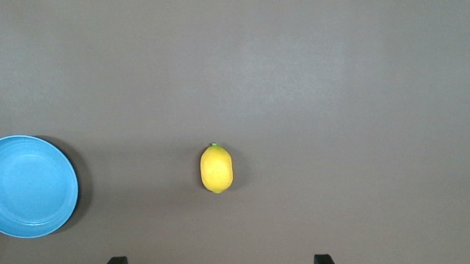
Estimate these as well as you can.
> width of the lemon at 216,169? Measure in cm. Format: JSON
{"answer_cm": 6.1}
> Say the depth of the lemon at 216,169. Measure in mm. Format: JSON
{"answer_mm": 561}
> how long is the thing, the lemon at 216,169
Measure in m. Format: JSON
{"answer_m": 0.090}
